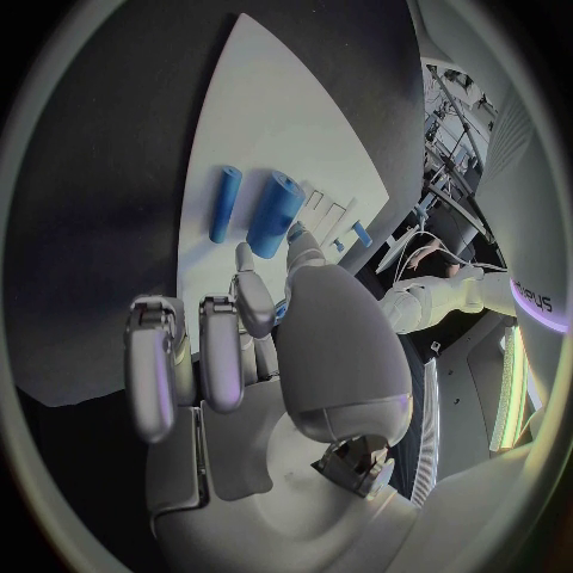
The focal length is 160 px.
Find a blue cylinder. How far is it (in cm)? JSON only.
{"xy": [281, 199], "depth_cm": 11.5}
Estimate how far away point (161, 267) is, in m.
0.124
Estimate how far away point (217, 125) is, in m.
0.075
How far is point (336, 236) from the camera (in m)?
0.271
